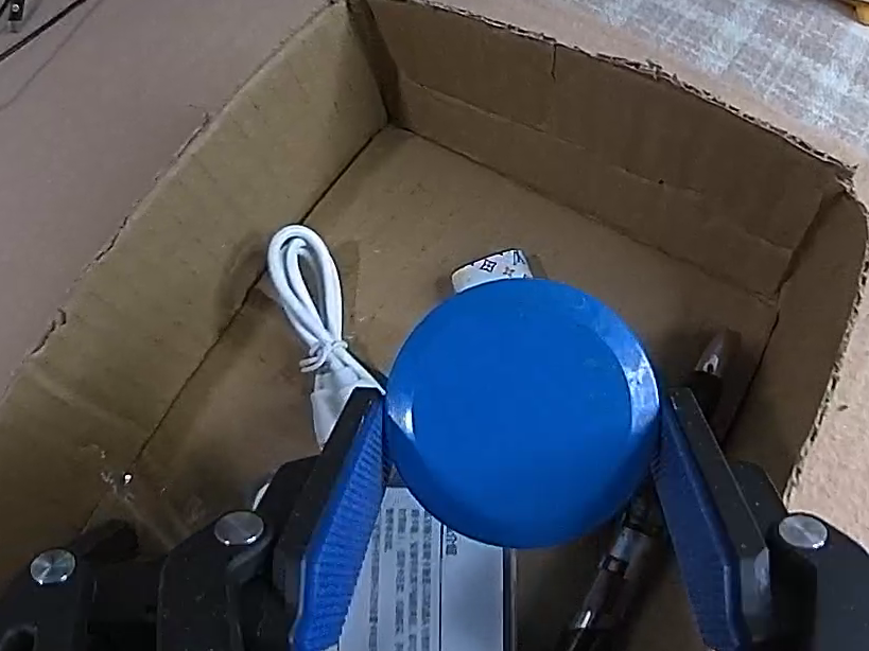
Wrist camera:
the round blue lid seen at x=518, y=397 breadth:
4.8 cm
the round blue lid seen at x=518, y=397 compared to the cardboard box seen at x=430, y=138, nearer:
The round blue lid
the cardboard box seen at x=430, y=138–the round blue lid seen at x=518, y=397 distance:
14.0 cm
